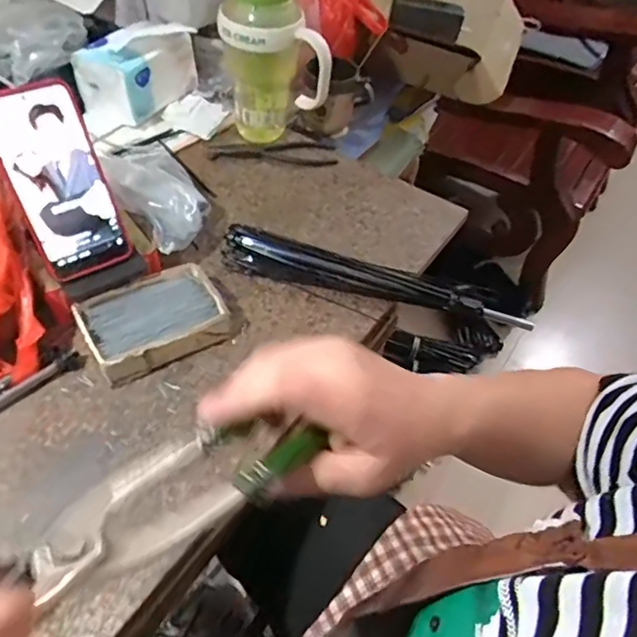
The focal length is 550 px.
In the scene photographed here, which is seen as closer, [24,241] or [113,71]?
[24,241]

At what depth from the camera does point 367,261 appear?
663 millimetres

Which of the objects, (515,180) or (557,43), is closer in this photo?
(515,180)

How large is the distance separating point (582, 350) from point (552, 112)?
971 millimetres

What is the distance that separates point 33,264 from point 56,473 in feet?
0.73

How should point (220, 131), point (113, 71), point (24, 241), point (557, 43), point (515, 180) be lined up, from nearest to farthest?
point (24, 241), point (113, 71), point (220, 131), point (515, 180), point (557, 43)

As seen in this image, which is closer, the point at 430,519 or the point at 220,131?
the point at 430,519

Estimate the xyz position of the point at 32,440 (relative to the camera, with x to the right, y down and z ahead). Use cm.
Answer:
(-24.7, 10.5, 47.8)

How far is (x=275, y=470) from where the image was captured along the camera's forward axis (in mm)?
253

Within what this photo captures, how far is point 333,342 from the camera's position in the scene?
287 millimetres

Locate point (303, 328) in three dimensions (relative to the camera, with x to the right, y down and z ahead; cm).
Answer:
(-1.6, 1.1, 59.3)

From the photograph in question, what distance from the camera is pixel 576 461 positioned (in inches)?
14.36

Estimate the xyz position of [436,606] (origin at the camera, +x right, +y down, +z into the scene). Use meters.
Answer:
(0.062, 0.152, 0.291)

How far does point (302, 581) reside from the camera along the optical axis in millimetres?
684

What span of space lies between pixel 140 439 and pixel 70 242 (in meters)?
0.19

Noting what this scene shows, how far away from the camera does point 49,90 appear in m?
0.47

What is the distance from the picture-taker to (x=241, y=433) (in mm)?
264

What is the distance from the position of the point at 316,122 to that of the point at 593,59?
4.553 feet

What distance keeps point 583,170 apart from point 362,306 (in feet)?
3.51

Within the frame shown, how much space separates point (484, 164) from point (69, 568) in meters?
1.60

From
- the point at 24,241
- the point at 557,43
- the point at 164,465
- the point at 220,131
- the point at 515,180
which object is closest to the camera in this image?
the point at 164,465

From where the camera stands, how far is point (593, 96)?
2.00 meters

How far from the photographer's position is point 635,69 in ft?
5.93
